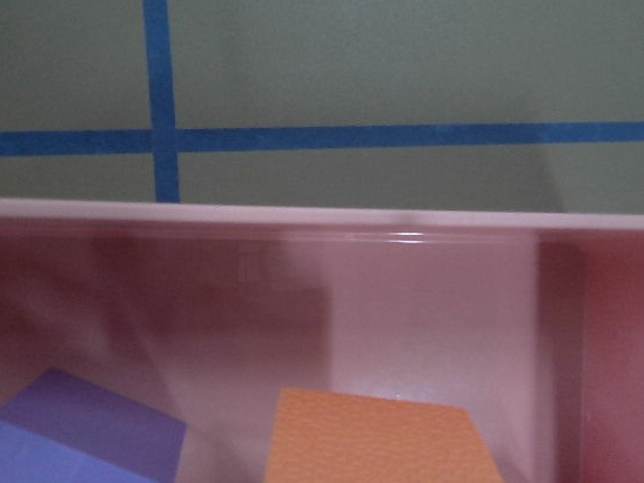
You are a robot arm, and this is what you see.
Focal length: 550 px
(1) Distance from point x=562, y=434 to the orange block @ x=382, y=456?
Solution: About 185 millimetres, straight-line.
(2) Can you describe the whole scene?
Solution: An orange block and a purple block sit in a pink container, both partly cut off by the bottom of the view. Beyond the container's rim is a greyish surface marked with crossing strips of blue tape.
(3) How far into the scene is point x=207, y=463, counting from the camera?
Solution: Close to 241 millimetres.
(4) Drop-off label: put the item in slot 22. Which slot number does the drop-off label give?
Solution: Slot 22.
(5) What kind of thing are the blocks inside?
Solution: The blocks are inside a pink, bin-like container.
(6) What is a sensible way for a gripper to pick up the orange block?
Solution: Line the jaws up with two opposite sides of the block, close them gently, and lift straight up.
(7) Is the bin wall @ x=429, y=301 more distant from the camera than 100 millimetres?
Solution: Yep.
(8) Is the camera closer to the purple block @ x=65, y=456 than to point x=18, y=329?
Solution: Yep.
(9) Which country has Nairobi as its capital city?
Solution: Nairobi is the capital of Kenya.
